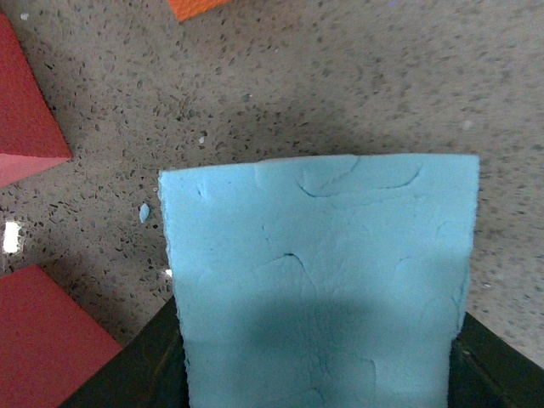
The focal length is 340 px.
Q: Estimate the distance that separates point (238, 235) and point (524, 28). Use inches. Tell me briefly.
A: As the crow flies, point (238, 235) to point (524, 28) is 6.3 inches.
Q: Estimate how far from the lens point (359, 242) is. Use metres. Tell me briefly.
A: Seen from the camera, point (359, 242) lies at a depth of 0.065 metres.
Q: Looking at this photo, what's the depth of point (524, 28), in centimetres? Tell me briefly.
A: In camera coordinates, point (524, 28) has a depth of 14.3 centimetres.
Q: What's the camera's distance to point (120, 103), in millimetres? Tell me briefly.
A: Point (120, 103) lies at roughly 138 millimetres from the camera.
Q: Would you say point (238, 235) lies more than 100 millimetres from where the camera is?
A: No
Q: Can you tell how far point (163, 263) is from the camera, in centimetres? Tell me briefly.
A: Measured from the camera, point (163, 263) is 14.3 centimetres away.
